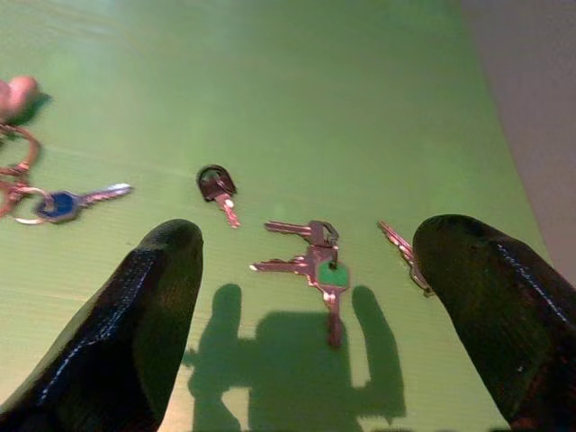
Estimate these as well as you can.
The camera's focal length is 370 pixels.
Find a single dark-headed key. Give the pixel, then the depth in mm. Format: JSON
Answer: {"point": [216, 188], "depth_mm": 222}
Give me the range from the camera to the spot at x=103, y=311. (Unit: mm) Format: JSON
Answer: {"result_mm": 62}
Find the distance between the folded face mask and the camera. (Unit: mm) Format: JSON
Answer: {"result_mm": null}
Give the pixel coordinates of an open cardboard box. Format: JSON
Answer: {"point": null}
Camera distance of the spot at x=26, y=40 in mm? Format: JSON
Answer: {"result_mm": 243}
